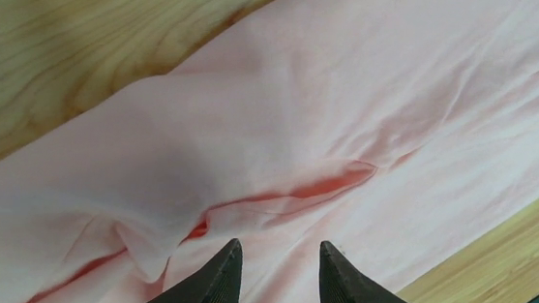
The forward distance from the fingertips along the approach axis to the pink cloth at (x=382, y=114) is 77mm.
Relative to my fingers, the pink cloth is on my right.
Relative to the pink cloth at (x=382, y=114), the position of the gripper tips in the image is lower.
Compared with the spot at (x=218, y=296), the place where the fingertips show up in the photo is higher.
